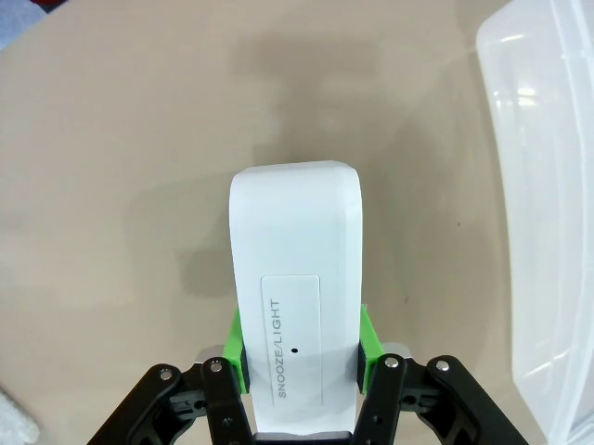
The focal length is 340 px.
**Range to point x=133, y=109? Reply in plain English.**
Point x=133, y=109 appears at a camera distance of 16.3 centimetres.

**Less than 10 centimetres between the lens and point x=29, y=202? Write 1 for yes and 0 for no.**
0

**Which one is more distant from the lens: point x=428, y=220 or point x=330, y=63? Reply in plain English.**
Depth comparison of point x=428, y=220 and point x=330, y=63: the farther is point x=428, y=220.

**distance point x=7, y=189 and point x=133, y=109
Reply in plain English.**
A straight line from point x=7, y=189 to point x=133, y=109 would be 11.0 centimetres long.

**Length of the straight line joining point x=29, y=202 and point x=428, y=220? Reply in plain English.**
The real-world distance between point x=29, y=202 and point x=428, y=220 is approximately 25.5 centimetres.

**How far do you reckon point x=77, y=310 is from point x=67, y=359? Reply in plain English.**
In the real scene, point x=77, y=310 and point x=67, y=359 are separated by 5.2 centimetres, point to point.

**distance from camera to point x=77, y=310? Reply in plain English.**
The z-distance from the camera to point x=77, y=310 is 19.1 centimetres.

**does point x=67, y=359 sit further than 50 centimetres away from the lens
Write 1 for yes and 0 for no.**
0

